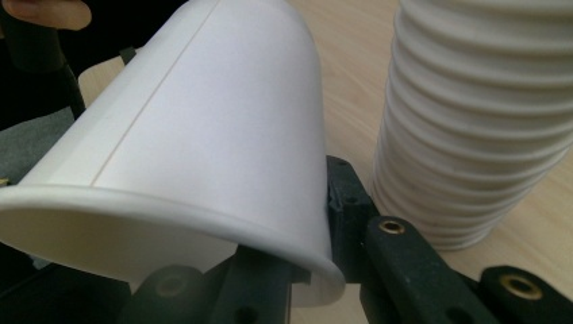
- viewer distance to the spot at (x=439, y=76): 4.4 inches
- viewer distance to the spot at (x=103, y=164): 2.4 inches
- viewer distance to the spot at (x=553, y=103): 4.1 inches
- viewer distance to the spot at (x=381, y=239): 2.6 inches
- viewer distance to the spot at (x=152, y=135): 2.6 inches
